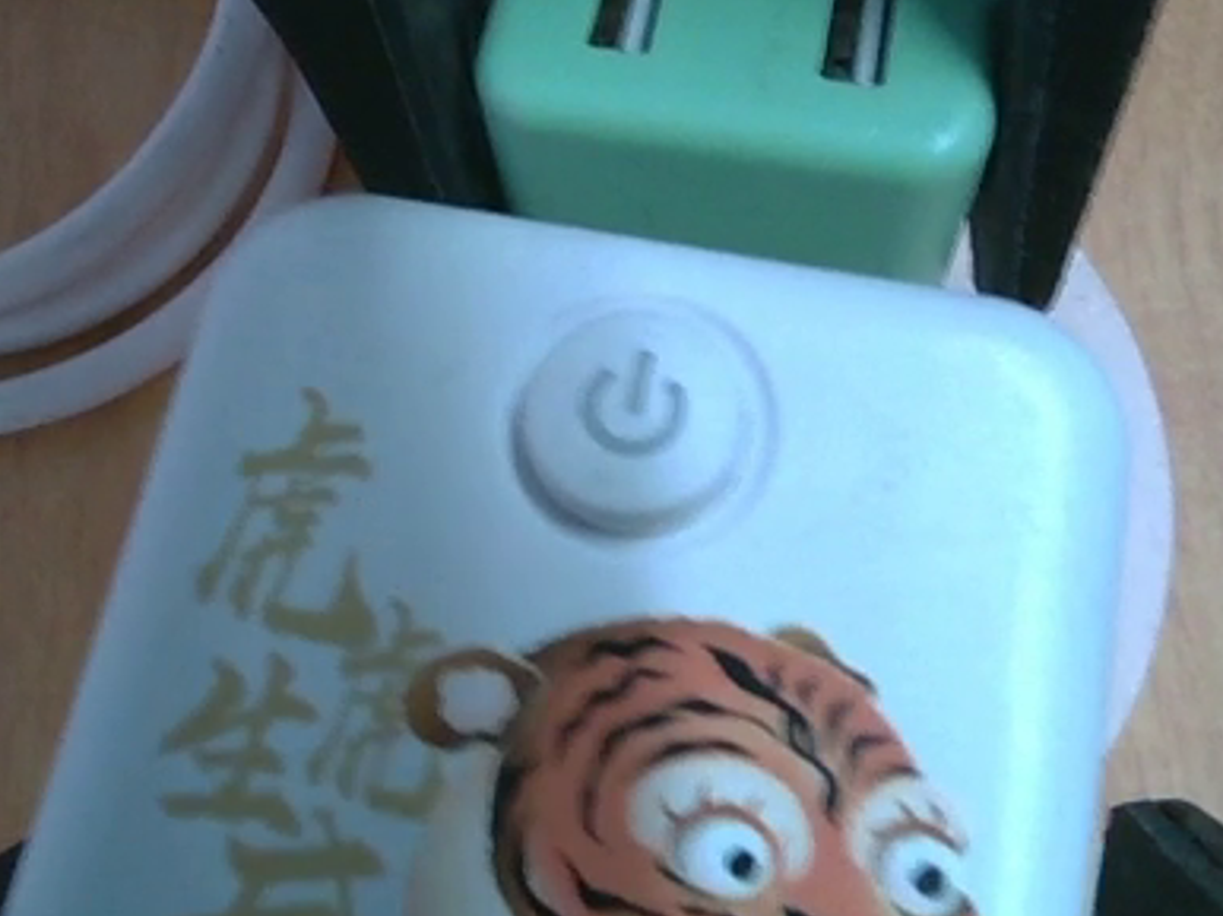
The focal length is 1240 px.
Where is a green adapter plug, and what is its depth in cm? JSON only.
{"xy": [730, 64], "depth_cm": 9.2}
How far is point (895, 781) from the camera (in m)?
0.063
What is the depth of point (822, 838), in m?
0.062
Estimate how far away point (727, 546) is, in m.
0.067
